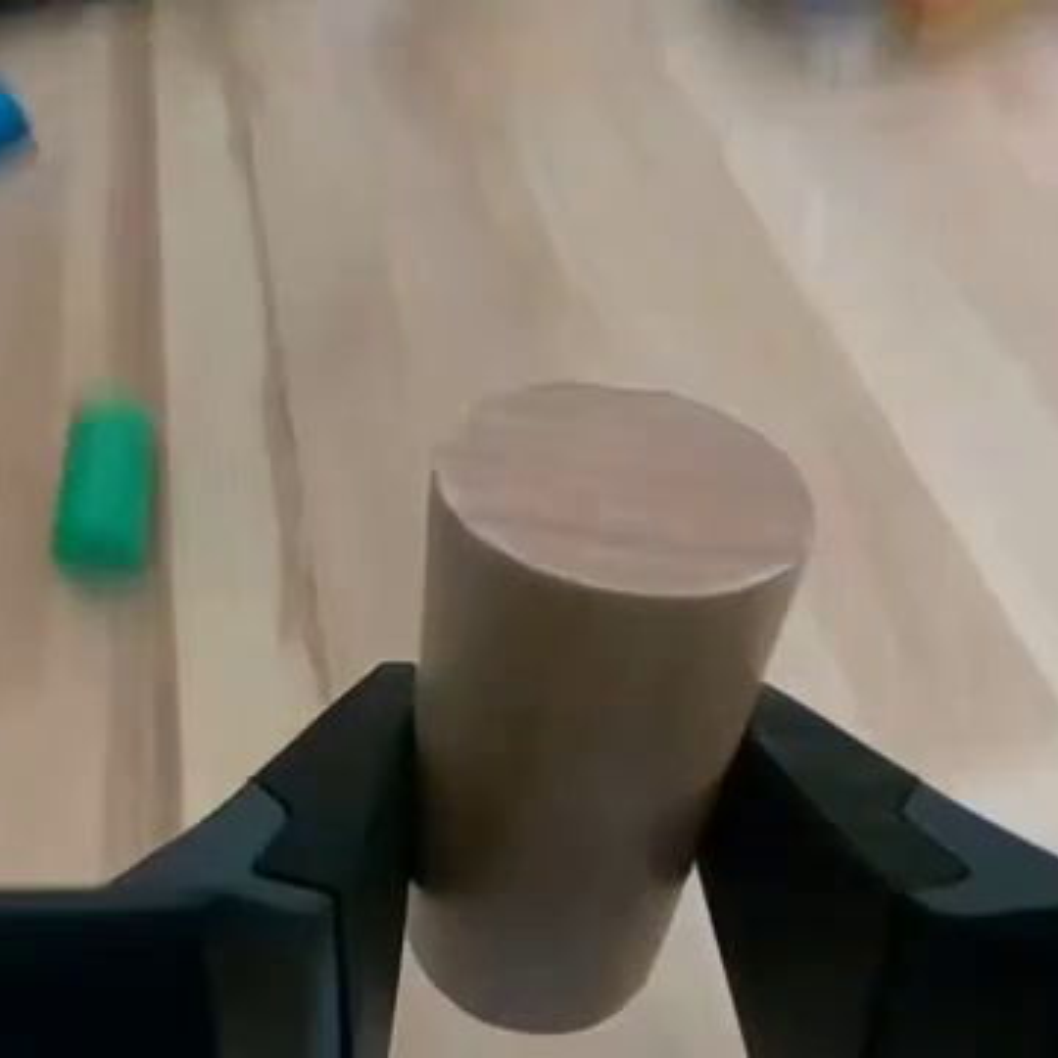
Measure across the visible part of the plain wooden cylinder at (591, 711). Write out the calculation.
Real size ≈ 2.8 cm
Edges: (416, 693), (743, 728)
Size in pixels = sqrt((743 - 416)^2 + (728 - 693)^2) = 329 px
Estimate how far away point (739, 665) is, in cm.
7.3
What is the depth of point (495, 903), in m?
0.087
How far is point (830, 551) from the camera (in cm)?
28.0
